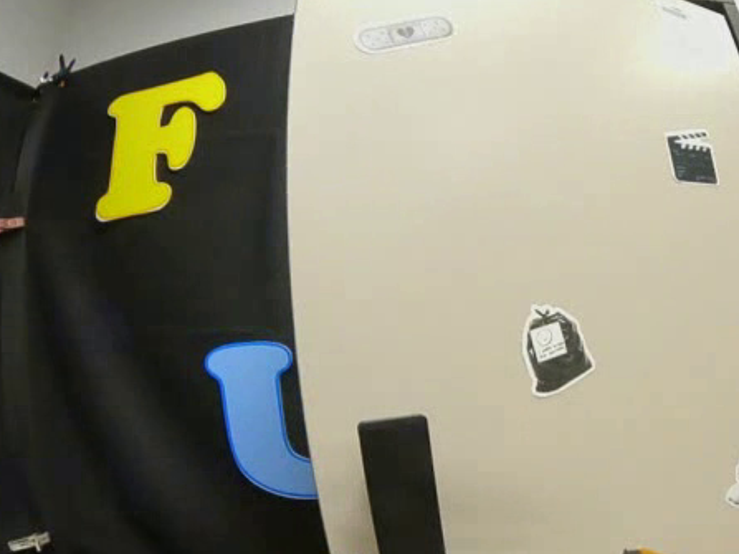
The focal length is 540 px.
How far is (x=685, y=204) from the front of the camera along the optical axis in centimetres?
28.0

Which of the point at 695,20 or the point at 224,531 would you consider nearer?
the point at 695,20

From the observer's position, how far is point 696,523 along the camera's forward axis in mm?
249

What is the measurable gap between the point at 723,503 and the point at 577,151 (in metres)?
0.263

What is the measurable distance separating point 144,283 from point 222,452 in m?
0.329

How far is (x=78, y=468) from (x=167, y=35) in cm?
94.2

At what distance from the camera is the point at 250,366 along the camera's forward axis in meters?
0.795

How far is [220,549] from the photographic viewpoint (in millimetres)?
757

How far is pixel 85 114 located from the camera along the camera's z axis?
905mm

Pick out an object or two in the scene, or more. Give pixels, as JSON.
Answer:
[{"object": "tall white shoe cabinet", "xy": [544, 263]}, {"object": "black vertical handle", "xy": [409, 534]}]

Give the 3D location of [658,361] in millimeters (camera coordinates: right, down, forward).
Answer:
(154, 50, 258)

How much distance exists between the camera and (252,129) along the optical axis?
835 millimetres

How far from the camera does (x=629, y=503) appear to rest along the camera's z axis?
0.241 m

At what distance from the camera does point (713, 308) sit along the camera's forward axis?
0.894ft

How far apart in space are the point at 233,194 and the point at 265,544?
2.046 feet

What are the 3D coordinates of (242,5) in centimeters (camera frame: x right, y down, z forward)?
(-28.6, -62.0, 94.1)

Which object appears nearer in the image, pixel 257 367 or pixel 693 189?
pixel 693 189
